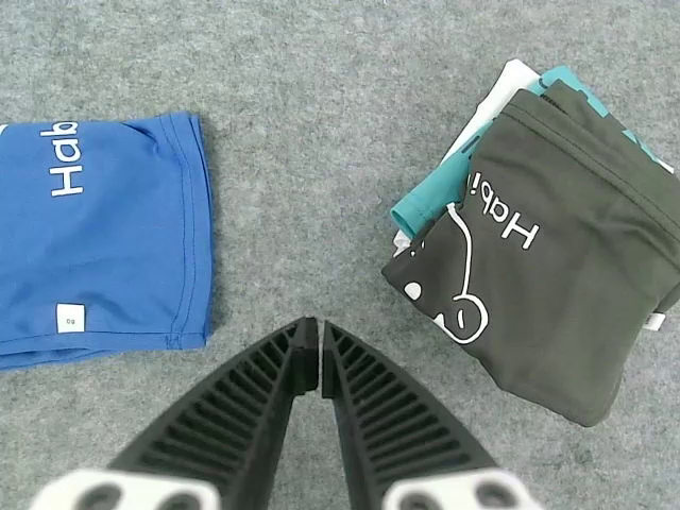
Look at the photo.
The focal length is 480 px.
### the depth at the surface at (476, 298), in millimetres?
~275mm

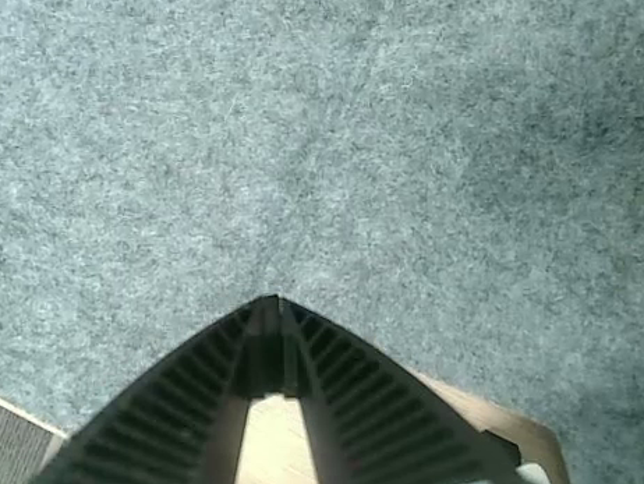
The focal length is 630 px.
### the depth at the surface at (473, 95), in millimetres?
~218mm

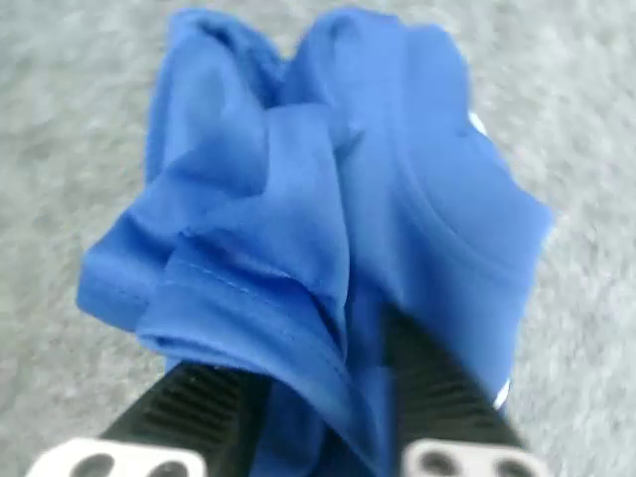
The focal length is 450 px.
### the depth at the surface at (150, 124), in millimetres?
~114mm

